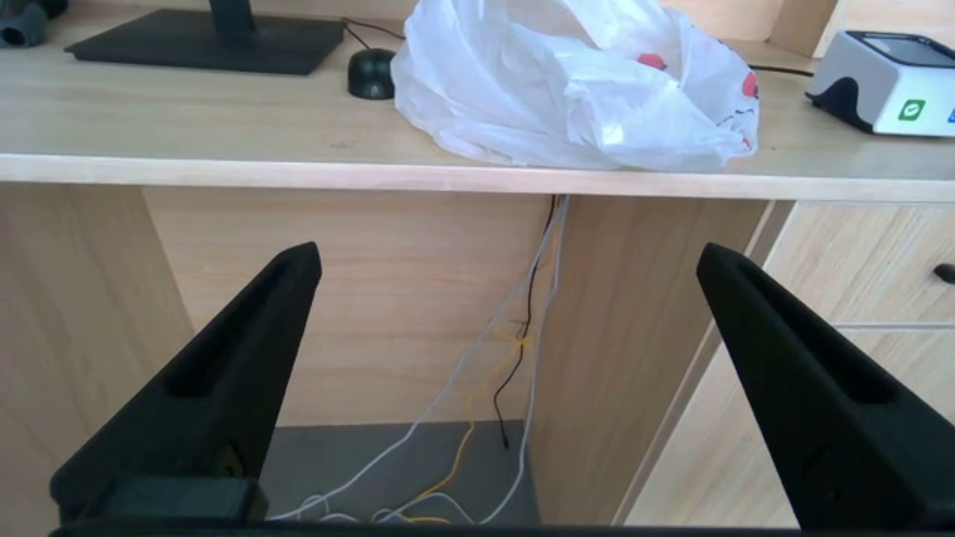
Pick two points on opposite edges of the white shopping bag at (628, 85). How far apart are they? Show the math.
Actual span ≈ 29.0 cm
Edges: (396, 85), (755, 85)
Apparent span = 755 - 396 = 359 px
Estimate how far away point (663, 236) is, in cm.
53.2
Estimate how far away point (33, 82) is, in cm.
40.4
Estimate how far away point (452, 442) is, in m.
1.113
